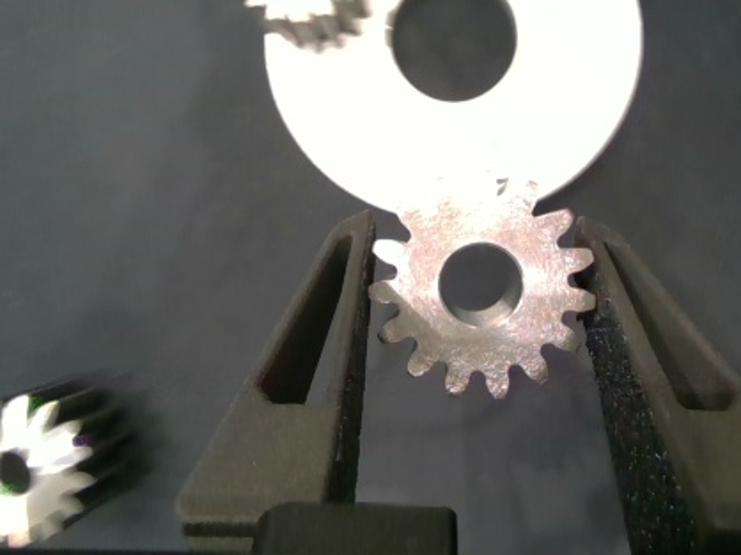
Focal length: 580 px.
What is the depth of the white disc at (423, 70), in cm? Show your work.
Physical span ≈ 13.8 cm
Opposite edges: (268, 70), (637, 70)
Span in the image = 637 - 268 = 369 px
Distance from the camera = focal length * physical span / span in the image = 580 * 13.8 / 369 = 21.7 cm
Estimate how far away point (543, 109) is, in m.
0.215
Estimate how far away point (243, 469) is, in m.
0.068
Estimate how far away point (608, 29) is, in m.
0.214
